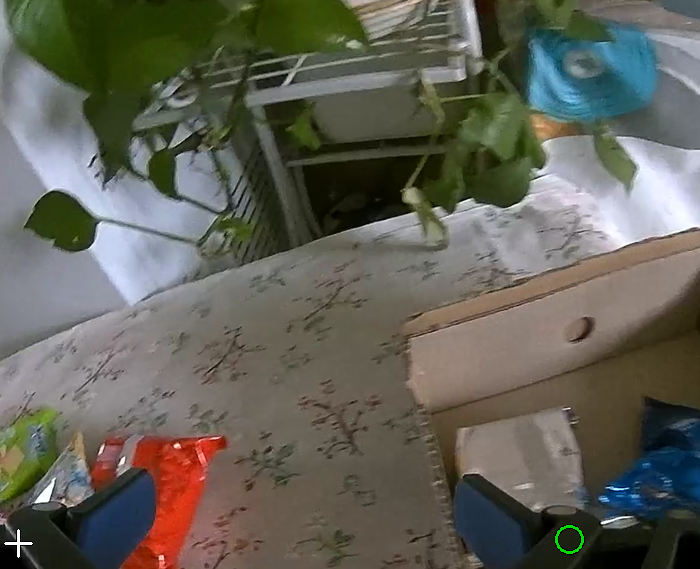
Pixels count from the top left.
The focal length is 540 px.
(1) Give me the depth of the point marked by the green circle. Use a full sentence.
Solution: Seen from the camera, the point marked by the green circle lies at a depth of 7.7 cm.
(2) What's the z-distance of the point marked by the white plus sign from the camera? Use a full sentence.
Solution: The camera sees the point marked by the white plus sign at a depth of 6.8 cm.
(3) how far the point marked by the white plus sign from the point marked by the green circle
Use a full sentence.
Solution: A string stretched from the point marked by the white plus sign to the point marked by the green circle would measure 8.9 cm.
